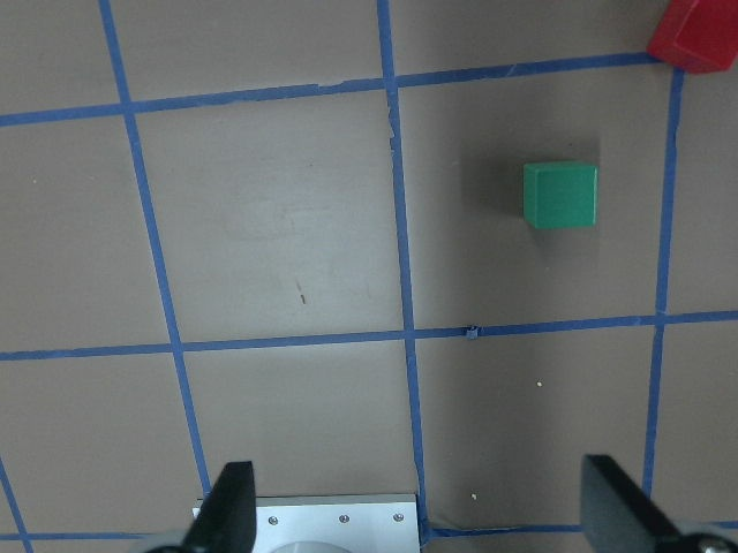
> Estimate how far from the lens point x=532, y=410 is.
548 millimetres
> From where this photo was taken, how far away is point x=490, y=456?
567 millimetres
> Find the depth of point x=420, y=482.
583 millimetres
> Give the depth of point x=19, y=235 relative to the camera.
526 millimetres
> Distance between point x=532, y=410 and point x=551, y=414 please
20 millimetres
> Tell me the distance from the viewpoint to point x=127, y=439.
590 millimetres
